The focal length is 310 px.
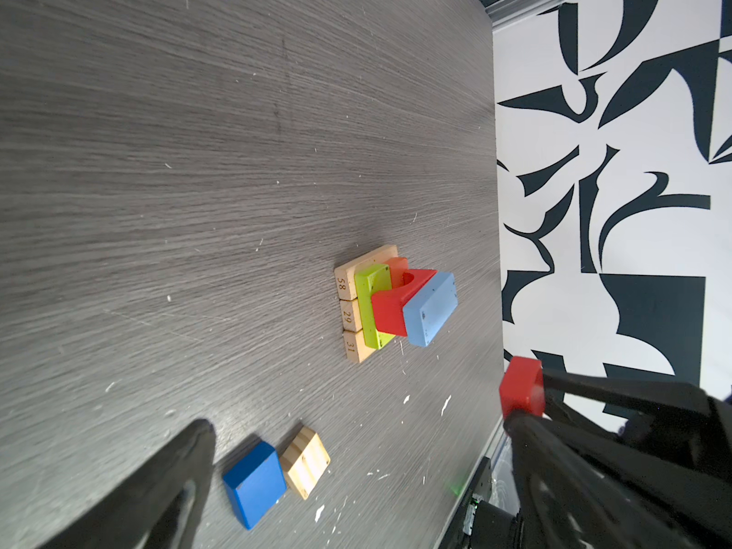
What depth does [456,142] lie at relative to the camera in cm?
43.6

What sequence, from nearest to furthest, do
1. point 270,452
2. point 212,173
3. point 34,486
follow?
point 34,486, point 212,173, point 270,452

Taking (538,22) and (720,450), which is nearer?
(720,450)

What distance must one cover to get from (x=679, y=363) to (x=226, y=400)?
2.374ft

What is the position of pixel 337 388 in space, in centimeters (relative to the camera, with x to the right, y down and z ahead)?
(-2.3, 8.7, 25.6)

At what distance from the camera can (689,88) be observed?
46.8cm

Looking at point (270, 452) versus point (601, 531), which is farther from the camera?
point (270, 452)

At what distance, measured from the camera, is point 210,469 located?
9.7cm

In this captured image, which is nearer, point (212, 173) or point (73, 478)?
point (73, 478)

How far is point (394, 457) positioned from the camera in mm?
328

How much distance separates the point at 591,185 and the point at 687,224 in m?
0.146

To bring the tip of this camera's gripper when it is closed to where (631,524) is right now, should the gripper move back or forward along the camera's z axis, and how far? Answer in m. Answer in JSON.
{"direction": "back", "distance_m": 0.035}

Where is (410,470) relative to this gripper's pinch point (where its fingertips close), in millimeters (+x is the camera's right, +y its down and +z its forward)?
(53, 160, 261)

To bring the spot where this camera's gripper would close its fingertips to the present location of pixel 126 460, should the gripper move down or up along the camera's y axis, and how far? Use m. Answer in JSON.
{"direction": "down", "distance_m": 0.034}

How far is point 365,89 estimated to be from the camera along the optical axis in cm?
27.1

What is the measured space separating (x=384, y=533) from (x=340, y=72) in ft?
1.335

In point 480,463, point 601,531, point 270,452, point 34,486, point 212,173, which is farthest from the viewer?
point 480,463

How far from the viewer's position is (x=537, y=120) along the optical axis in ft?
1.930

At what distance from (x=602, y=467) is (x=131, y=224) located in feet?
0.764

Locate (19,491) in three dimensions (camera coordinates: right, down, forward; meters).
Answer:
(-0.132, 0.077, 0.117)

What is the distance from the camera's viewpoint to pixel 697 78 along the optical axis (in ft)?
1.513

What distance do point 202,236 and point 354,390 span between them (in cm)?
17.6

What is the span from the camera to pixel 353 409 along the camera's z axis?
273 mm

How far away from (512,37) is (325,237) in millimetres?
615

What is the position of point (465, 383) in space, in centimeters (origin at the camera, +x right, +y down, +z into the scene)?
(15.5, 15.7, 48.7)

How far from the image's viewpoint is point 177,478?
0.079 m

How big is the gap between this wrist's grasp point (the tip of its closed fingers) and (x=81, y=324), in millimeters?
125
